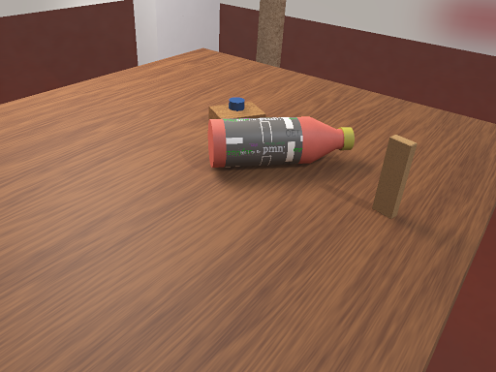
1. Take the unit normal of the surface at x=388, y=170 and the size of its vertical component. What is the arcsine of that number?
around 0°
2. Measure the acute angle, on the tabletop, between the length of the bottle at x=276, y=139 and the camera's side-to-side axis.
around 11°
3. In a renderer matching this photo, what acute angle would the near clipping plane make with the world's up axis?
around 32°
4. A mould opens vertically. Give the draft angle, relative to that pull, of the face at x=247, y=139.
around 32°
